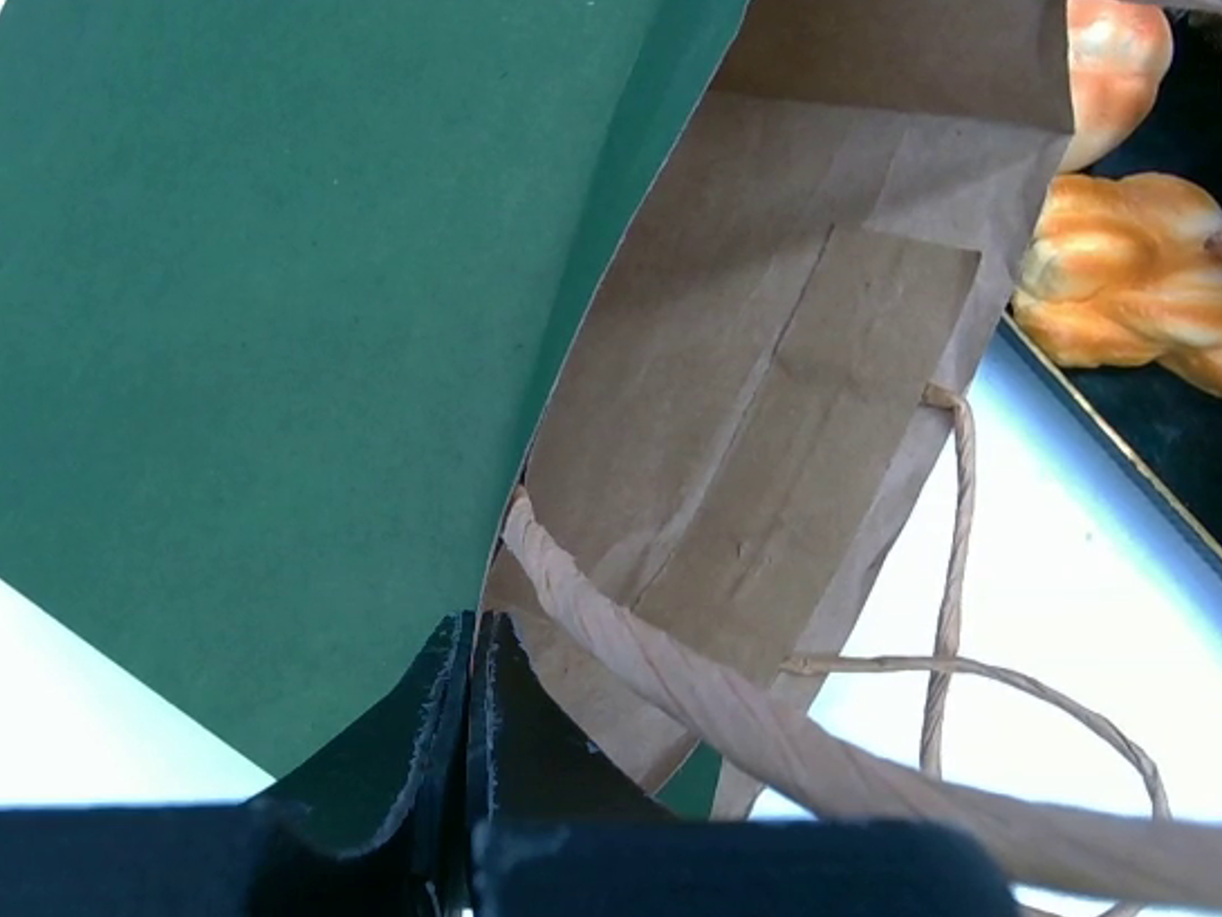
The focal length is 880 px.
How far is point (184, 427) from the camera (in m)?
0.19
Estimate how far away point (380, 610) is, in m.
0.16
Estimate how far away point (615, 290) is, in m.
0.24
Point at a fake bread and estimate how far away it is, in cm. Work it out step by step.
Position in the image: (1124, 281)
Opposite edges: (1123, 364), (1161, 175)
Size in the image = sqrt((1161 - 1123)**2 + (364 - 175)**2) = 193 px
Real size ~ 6.9 cm
Depth = focal length * real size / size in the image = 880 * 6.9 / 193 = 31.5 cm
